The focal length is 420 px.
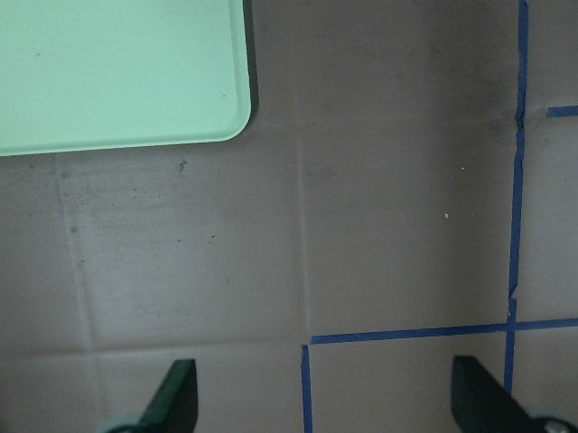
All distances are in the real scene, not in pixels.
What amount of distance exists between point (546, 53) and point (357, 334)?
354mm

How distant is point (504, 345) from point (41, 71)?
0.58 m

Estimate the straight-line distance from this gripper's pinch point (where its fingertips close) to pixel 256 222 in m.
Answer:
0.30

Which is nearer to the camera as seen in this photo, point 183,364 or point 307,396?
point 183,364

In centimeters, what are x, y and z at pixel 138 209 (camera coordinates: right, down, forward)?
(-16.1, -0.9, 44.4)

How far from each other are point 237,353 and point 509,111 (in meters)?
0.39

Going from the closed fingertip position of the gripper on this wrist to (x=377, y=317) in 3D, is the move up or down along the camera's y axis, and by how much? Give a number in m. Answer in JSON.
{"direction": "down", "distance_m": 0.056}

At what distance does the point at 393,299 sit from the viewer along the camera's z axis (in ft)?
1.54

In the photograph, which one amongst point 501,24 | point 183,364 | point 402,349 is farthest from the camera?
point 402,349

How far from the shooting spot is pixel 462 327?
47.8 centimetres

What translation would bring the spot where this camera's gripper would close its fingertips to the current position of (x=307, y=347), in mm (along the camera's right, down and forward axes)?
(7, 91, 319)

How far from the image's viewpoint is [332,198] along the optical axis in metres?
0.45

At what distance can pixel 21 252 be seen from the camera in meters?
0.45

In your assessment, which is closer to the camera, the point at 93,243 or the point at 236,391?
the point at 93,243

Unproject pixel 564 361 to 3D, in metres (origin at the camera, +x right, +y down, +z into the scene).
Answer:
(0.322, 0.169, 0.489)

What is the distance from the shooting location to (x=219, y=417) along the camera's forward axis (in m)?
0.49

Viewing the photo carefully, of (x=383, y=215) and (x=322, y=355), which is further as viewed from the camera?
(x=322, y=355)

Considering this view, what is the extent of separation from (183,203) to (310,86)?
0.18 m

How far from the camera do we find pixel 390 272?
464mm

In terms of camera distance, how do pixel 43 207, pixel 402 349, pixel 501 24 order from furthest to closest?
pixel 402 349 > pixel 43 207 > pixel 501 24

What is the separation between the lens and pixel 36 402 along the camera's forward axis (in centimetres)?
48.5

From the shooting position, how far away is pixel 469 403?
13.1 cm

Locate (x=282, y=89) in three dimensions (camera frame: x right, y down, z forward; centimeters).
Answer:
(-0.8, -12.9, 42.3)

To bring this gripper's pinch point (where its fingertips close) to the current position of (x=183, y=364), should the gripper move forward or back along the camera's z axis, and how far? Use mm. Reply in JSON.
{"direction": "back", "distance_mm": 21}

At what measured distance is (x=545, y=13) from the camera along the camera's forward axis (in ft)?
1.35

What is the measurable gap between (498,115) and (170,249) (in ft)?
1.22

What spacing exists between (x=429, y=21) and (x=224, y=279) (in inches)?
13.34
